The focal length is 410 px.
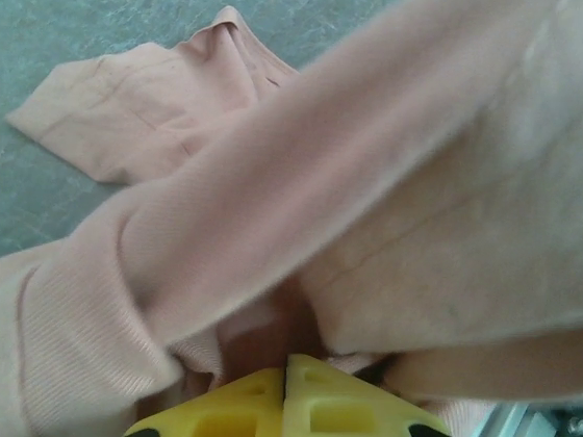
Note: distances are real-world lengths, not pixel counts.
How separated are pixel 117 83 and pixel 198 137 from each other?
9.3 centimetres

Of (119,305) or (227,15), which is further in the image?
(227,15)

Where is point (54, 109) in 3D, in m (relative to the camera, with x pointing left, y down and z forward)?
(0.176, -0.081, 0.299)

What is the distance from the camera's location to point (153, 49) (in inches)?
13.57

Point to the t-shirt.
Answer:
(368,185)

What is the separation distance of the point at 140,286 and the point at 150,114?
0.855ft

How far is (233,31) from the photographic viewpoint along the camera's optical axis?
1.216 feet

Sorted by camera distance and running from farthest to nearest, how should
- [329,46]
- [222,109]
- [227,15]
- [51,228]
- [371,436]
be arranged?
1. [329,46]
2. [227,15]
3. [222,109]
4. [51,228]
5. [371,436]

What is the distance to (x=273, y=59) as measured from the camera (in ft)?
1.350

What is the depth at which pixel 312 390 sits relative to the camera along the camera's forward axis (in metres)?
0.072

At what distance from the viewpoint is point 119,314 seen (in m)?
0.074

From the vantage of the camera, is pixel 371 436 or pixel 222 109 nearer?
pixel 371 436

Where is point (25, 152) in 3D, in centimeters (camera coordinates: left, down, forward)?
(18.7, -4.6, 28.1)

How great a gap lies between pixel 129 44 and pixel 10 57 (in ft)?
0.308

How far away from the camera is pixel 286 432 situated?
0.061 metres

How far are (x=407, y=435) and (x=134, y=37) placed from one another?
396 millimetres

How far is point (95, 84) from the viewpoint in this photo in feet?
1.035

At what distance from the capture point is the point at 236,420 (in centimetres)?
6.7
